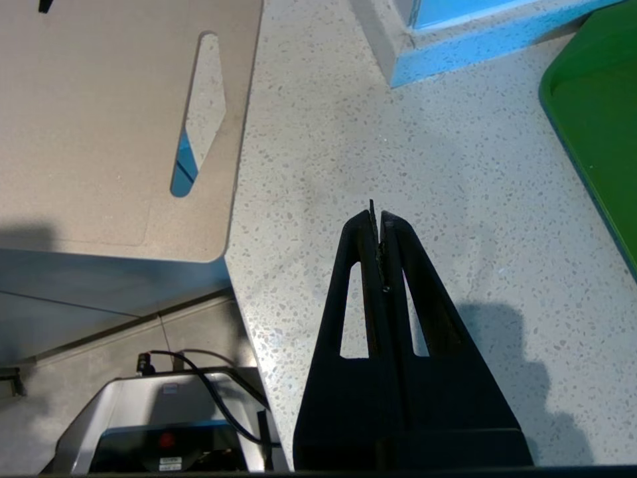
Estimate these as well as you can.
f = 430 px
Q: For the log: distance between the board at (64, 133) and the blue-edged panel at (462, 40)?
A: Roughly 31.7 centimetres.
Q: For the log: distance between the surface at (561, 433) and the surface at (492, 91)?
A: Roughly 26.6 centimetres.
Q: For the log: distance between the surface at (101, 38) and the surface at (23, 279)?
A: Roughly 37.6 centimetres.
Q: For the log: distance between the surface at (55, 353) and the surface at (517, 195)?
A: Roughly 123.8 centimetres.
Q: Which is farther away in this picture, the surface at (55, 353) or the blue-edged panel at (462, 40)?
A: The surface at (55, 353).
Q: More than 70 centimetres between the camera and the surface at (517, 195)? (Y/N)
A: N.
